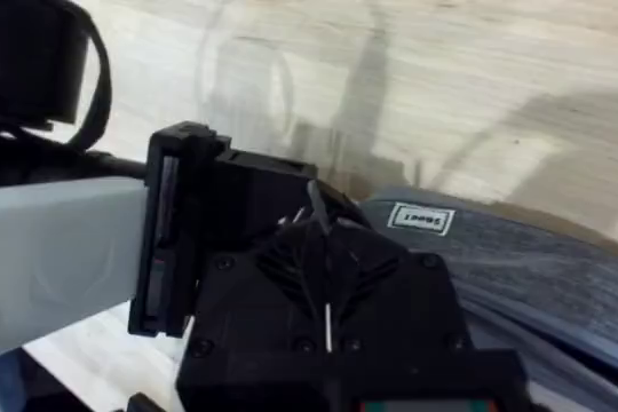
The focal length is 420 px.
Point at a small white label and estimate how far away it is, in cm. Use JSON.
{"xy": [412, 216], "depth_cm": 25.6}
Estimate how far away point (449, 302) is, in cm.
12.5
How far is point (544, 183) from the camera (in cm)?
26.1
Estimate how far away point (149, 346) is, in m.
0.44
